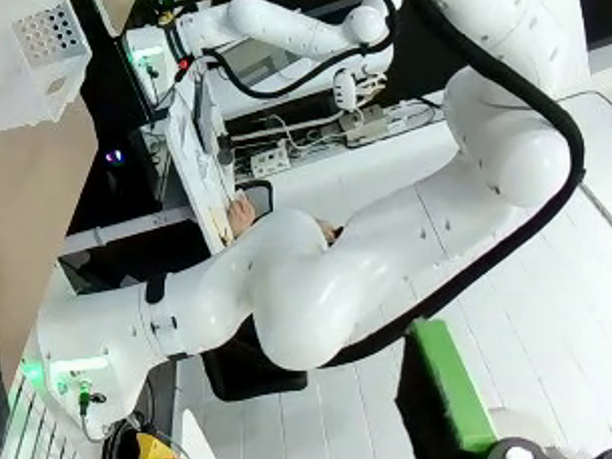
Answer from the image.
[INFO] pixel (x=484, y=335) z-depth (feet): 11.3
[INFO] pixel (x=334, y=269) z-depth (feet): 2.8
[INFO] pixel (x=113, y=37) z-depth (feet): 5.9
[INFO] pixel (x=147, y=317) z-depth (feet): 3.0
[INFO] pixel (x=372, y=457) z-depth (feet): 10.2
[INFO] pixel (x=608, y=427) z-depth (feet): 9.3
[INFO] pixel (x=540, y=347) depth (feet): 10.8
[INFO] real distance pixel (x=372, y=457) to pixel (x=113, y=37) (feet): 7.0
